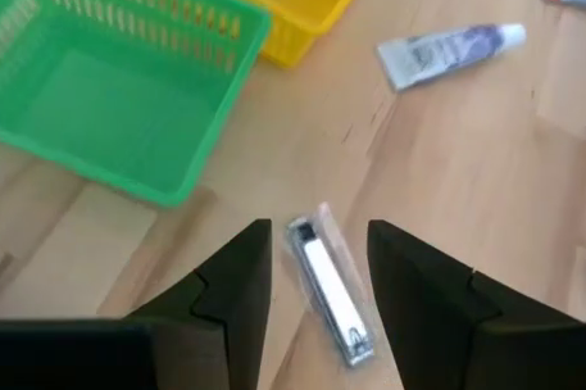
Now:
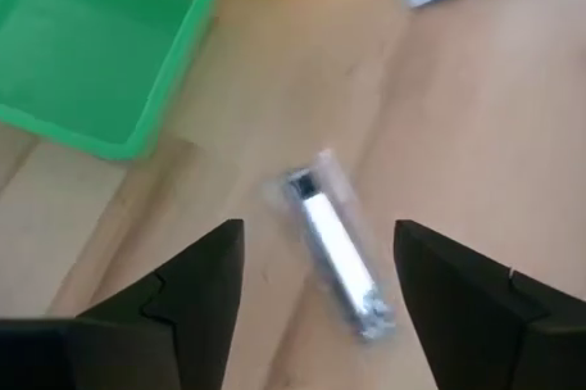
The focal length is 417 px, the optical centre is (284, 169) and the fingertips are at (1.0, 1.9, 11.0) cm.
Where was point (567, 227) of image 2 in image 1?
[520, 275]
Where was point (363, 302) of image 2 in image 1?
[349, 334]
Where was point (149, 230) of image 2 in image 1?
[175, 263]
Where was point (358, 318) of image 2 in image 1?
[345, 347]
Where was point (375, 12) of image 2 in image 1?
[366, 91]
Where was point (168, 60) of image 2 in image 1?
[211, 132]
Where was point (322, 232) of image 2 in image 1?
[318, 273]
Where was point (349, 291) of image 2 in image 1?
[338, 324]
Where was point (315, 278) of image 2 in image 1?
[311, 310]
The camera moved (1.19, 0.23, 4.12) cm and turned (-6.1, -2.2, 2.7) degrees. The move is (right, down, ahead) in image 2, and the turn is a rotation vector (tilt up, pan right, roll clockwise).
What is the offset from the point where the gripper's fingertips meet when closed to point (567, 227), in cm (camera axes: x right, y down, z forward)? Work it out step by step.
In image 1: (520, 275)
Lens distortion: small
With the camera's turn undone = (520, 275) rotated by (6.1, 2.2, -2.7) degrees = (540, 219)
Shift in x = 540 − 567 = -27 px
Pixels from centre = 540 − 284 = 256 px
Depth = (focal length × move right − pixels from centre × move ahead) / shift = (417 × 1.19 − 256 × 4.12) / (-27) = (496.23 − 1054.72) / (-27) = -558.49 / (-27) = 20.7 cm
Right of the camera ≈ 14.2 cm
Down from the camera ≈ 2.9 cm
From the fingertips = (right, down, depth) − fingertips = (14.2, 2.9, 20.7) − (1.0, 1.9, 11.0) = (13.2, 1.0, 9.7) cm
Would the fingertips close on that exact spot? no
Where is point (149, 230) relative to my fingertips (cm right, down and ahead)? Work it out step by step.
In image 1: (175, 263)
Lens distortion: small
With the camera's turn undone = (175, 263) rotated by (6.1, 2.2, -2.7) degrees = (197, 221)
Shift in x = 197 − 149 = 48 px
Pixels from centre = 197 − 284 = -87 px
Depth = (focal length × move right − pixels from centre × move ahead) / shift = (417 × 1.19 − (-87) × 4.12) / 48 = (496.23 − (-358.44)) / 48 = 854.67 / 48 = 17.8 cm
Right of the camera = (x − centre x) × depth / focal length = (149 − 284) × 17.8 / 417 = -5.8 cm
Down from the camera = (y − centre y) × depth / focal length = (230 − 169) × 17.8 / 417 = 2.6 cm
From the fingertips = (right, down, depth) − fingertips = (-5.8, 2.6, 17.8) − (1.0, 1.9, 11.0) = (-6.8, 0.7, 6.8) cm
Would the fingertips close on that exact spot? no
